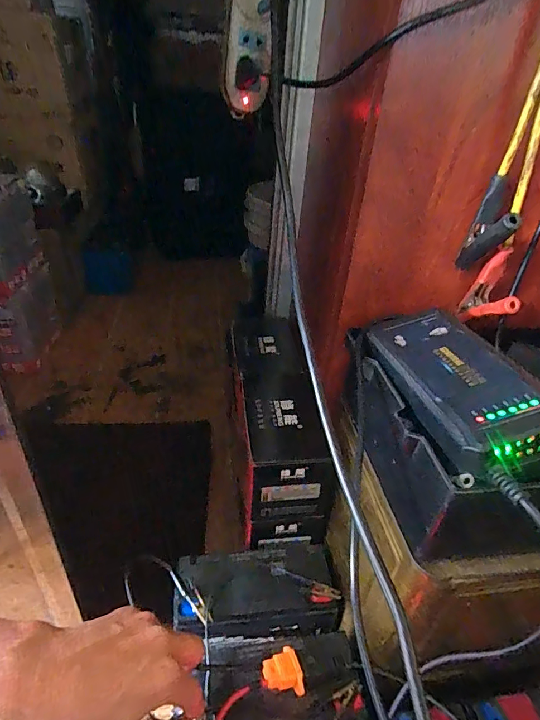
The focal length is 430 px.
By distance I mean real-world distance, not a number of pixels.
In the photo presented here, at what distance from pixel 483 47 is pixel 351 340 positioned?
25.3cm

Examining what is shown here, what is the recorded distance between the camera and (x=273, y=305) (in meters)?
0.71

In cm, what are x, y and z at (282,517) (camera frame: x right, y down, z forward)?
(1.5, 18.9, 51.2)

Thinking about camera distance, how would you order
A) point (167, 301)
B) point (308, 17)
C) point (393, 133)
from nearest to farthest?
point (393, 133), point (308, 17), point (167, 301)

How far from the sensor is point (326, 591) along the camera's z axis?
1.544 feet

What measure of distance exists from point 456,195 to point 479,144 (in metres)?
0.04

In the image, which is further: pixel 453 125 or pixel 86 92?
pixel 86 92

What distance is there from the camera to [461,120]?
35.3cm

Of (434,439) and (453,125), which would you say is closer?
(434,439)

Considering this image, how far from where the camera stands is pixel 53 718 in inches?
10.54

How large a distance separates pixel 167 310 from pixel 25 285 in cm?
43.6

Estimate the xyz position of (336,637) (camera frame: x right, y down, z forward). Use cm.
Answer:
(6.9, 29.0, 44.6)

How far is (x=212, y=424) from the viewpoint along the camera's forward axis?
88.9 centimetres

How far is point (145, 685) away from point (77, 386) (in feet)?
2.50

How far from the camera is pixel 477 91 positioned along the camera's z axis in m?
0.34

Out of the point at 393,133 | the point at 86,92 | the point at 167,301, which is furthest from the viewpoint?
the point at 167,301

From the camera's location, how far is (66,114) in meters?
0.90

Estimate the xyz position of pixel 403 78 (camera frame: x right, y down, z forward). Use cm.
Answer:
(10.3, -21.7, 32.8)

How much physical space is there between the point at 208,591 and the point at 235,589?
1.19 inches

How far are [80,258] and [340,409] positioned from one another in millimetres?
903

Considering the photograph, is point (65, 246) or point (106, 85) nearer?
point (106, 85)

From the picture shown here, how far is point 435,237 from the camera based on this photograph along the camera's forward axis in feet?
1.38

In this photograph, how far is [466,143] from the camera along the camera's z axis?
365 mm
